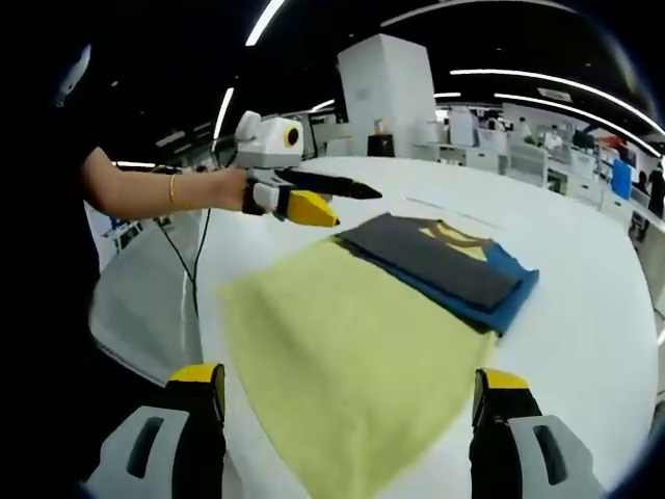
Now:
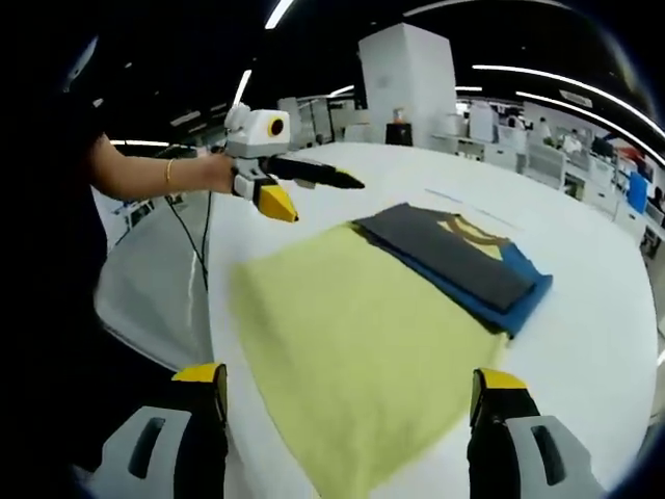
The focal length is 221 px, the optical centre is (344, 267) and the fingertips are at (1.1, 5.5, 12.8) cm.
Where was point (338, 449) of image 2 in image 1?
[333, 457]
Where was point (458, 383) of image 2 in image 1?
[450, 385]
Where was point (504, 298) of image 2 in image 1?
[489, 298]
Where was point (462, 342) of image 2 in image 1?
[451, 344]
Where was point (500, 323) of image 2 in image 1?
[487, 322]
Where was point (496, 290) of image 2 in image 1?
[481, 291]
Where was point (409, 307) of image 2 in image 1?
[395, 313]
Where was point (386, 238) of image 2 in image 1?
[368, 249]
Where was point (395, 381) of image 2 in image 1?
[386, 386]
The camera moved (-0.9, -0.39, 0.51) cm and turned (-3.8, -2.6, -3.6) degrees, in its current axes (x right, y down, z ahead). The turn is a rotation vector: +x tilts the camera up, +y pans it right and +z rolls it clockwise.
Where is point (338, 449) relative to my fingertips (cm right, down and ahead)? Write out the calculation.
In image 1: (333, 457)
Lens distortion: too large to triangulate
Estimated depth ~ 13.7 cm
Right of the camera ~ -0.5 cm
Down from the camera ~ 15.1 cm
Offset = (right, down, depth) - fingertips = (-0.5, 15.1, 13.7) - (1.1, 5.5, 12.8) = (-1.6, 9.6, 0.9) cm
Between the fingers? no
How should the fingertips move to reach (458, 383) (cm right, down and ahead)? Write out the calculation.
In image 1: (450, 385)
Lens distortion: too large to triangulate
Estimated depth ~ 16.7 cm
Right of the camera ~ 10.8 cm
Down from the camera ~ 10.9 cm
Offset = (right, down, depth) - fingertips = (10.8, 10.9, 16.7) - (1.1, 5.5, 12.8) = (9.7, 5.4, 3.9) cm
Between the fingers? no
